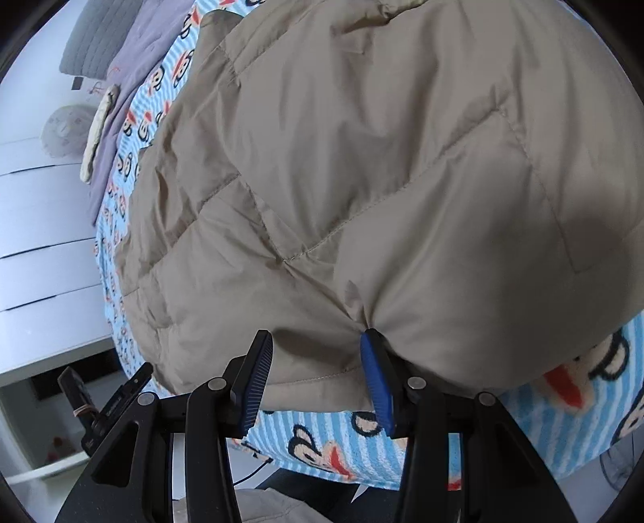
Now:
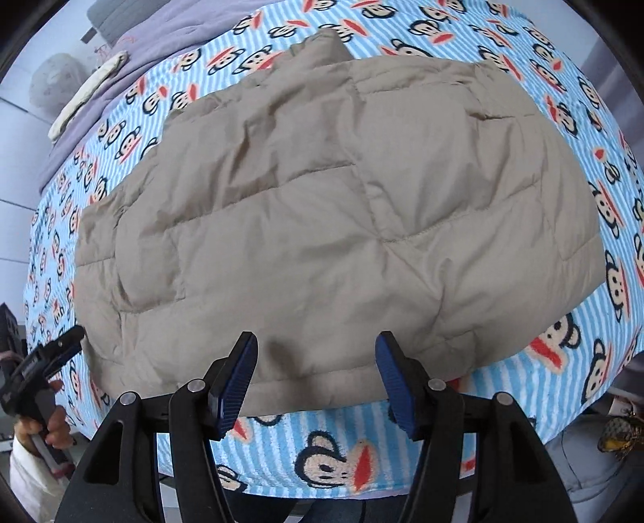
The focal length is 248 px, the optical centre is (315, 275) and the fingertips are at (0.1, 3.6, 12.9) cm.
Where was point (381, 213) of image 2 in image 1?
[273, 228]
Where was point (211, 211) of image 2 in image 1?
[167, 251]
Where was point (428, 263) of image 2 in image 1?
[340, 276]
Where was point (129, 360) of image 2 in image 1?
[168, 365]
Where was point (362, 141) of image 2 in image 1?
[231, 149]
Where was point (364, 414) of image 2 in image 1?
[331, 419]
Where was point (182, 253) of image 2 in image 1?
[162, 288]
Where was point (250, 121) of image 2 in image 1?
[158, 165]
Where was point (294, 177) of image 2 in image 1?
[200, 208]
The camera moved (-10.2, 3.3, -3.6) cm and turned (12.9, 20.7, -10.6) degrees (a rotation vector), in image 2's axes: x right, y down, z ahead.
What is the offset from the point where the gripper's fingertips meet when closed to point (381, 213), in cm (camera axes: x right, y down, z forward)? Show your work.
In image 1: (273, 228)
Lens distortion: small
Without the rotation = (273, 228) rotated by (-12.9, -20.7, 10.6) degrees = (178, 266)
Shift in x = 178 - 381 = -203 px
Pixels from centre = 178 - 315 = -137 px
Depth = (focal length * move right - pixels from centre * move ahead) / shift = (248 * (-10.2) - (-137) * (-3.6)) / (-203) = (-2529.6 - 493.2) / (-203) = -3022.8 / (-203) = 14.9 cm
Right of the camera ≈ 4.2 cm
Down from the camera ≈ -3.9 cm
Offset = (right, down, depth) - fingertips = (4.2, -3.9, 14.9) - (0.1, 3.6, 12.9) = (4.1, -7.5, 2.0) cm
Is that point where the fingertips would close? no
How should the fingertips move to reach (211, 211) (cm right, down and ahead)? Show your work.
In image 1: (167, 251)
Lens distortion: too large to triangulate
Estimated depth ≈ 16.2 cm
Right of the camera ≈ -7.4 cm
Down from the camera ≈ -4.6 cm
Offset = (right, down, depth) - fingertips = (-7.4, -4.6, 16.2) - (0.1, 3.6, 12.9) = (-7.5, -8.2, 3.3) cm
Is that point where the fingertips would close? no
